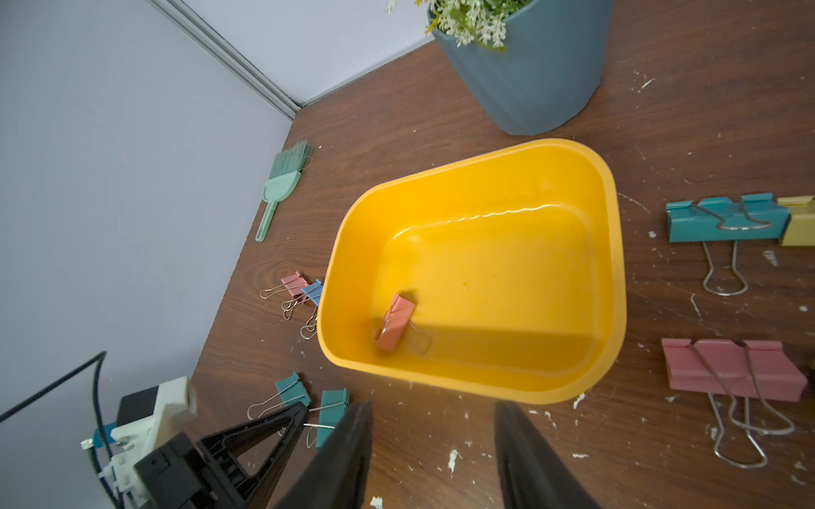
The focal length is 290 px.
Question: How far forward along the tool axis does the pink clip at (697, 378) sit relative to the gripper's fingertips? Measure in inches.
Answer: Estimated 2 in.

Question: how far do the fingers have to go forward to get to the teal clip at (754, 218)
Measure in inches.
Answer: Approx. 4 in.

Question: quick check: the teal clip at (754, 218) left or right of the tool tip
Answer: Right, judging by the image.

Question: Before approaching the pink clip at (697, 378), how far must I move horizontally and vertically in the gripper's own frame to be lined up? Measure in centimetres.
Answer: Go 16 cm to the right and 4 cm down.

